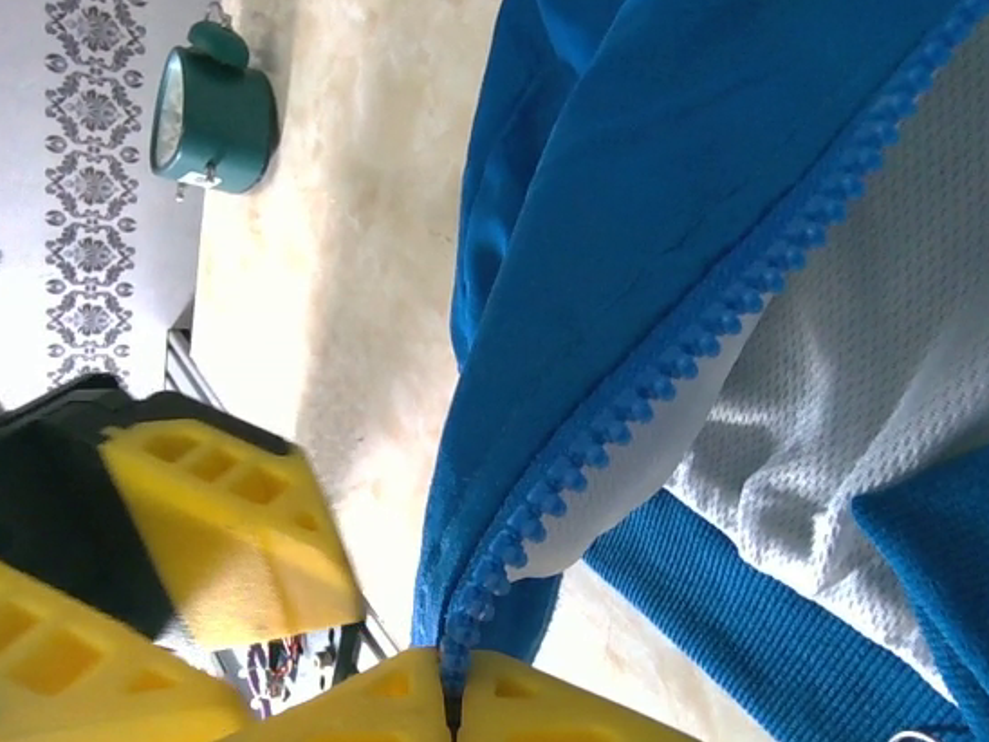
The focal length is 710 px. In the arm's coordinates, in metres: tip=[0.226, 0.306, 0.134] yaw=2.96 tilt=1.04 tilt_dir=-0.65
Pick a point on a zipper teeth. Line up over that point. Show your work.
Zipper teeth: at (760, 278)
Going straight down, the gripper lands at: (872, 564)
Gap right in the picture ≈ 0.030 m (as if seen from straight overhead; perspective puts the point's pixel left of the landing spot)
Gap up in the picture ≈ 0.051 m
Picture right, in the arm's axes = (cos(yaw), sin(yaw)) = (cos(2.96), sin(2.96)) = (-0.984, 0.181)
Picture up, in the arm's axes = (-sin(yaw), cos(yaw)) = (-0.181, -0.984)
Move = gap right × picture right + gap up × picture up = 0.030 × (-0.984, 0.181) + 0.051 × (-0.181, -0.984) = (-0.039, -0.045) m
New position = tip + move = (0.226, 0.306) + (-0.039, -0.045) = (0.187, 0.261) m
Length of the move = √((-0.039)² + (-0.045)²) = 0.060 m
Already lined up (within 0.02 m)? 0.060 ≥ 0.02, so no
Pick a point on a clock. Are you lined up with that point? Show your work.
Clock: at (215, 111)
Going straight down, the gripper lands at: (872, 564)
Gap right in the picture ≈ -0.349 m
Gap up in the picture ≈ 0.201 m
Picture right, in the arm's axes = (cos(yaw), sin(yaw)) = (cos(2.96), sin(2.96)) = (-0.984, 0.181)
Picture up, in the arm's axes = (-sin(yaw), cos(yaw)) = (-0.181, -0.984)
Move = gap right × picture right + gap up × picture up = -0.349 × (-0.984, 0.181) + 0.201 × (-0.181, -0.984) = (0.307, -0.261) m
New position = tip + move = (0.226, 0.306) + (0.307, -0.261) = (0.533, 0.045) m
Length of the move = √(0.307² + (-0.261)²) = 0.403 m
Lined up (within 0.02 m)? 0.403 ≥ 0.02, so no
